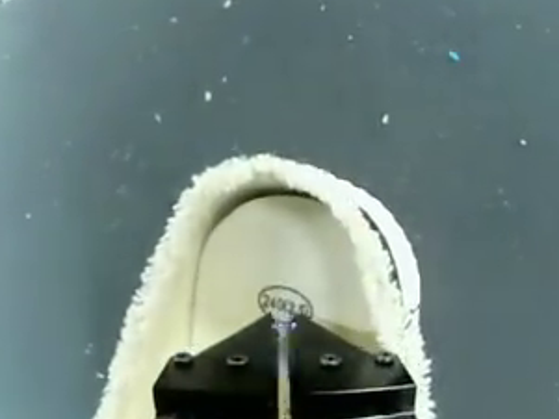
Is the pale insole @ column 266, row 253 at a shallower depth than the spot at column 387, row 399? Return a boolean.
false
If I drew a straight line from the spot at column 36, row 238 to the pale insole @ column 266, row 253, how long would it be?
Around 155 millimetres.
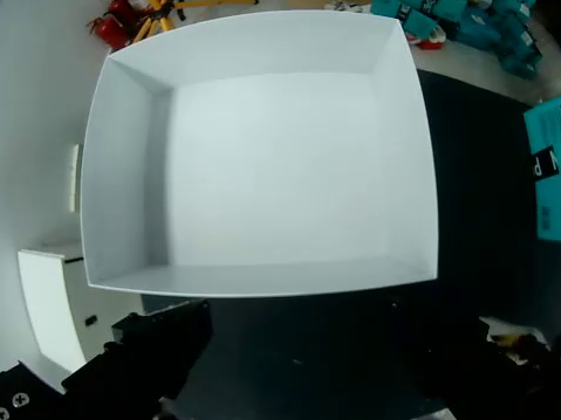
If I drew a straight line from the white box @ column 258, row 153 to the spot at column 199, row 112, how long would it be?
Around 122 millimetres.
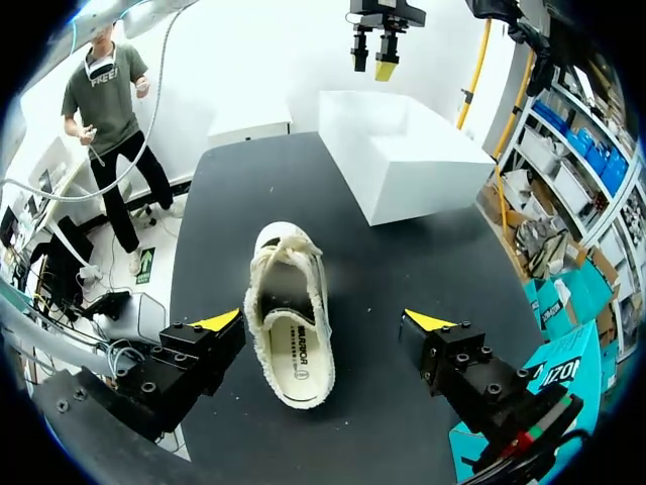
If I drew a straight line from the pale insole @ column 295, row 369 to the spot at column 199, row 193, how long would it be?
Around 423 millimetres.
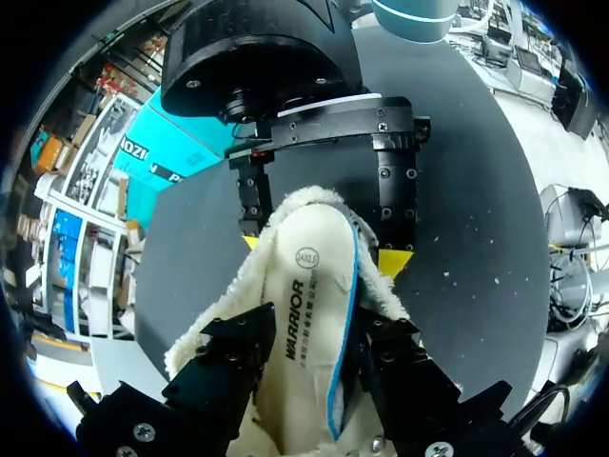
If I drew a straight line from the spot at column 413, row 221 to the white insole @ column 304, row 287, how long would it be?
Around 70 millimetres.
